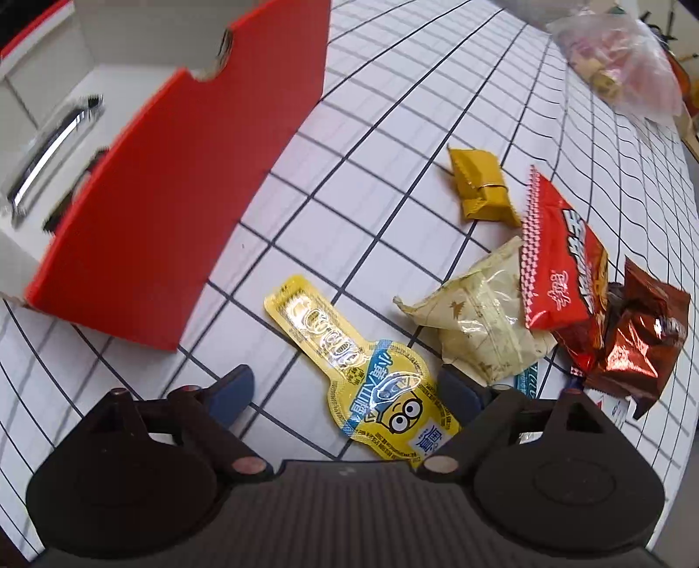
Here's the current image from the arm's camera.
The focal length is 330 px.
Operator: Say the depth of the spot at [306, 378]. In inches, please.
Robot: 6.4 in
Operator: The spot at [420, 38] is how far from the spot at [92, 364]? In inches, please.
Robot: 15.9 in
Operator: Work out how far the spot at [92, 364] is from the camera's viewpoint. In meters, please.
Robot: 0.146 m
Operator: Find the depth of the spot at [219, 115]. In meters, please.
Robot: 0.110 m
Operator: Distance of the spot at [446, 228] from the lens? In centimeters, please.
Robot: 19.6 cm
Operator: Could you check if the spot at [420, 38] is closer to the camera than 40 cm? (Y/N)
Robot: Y
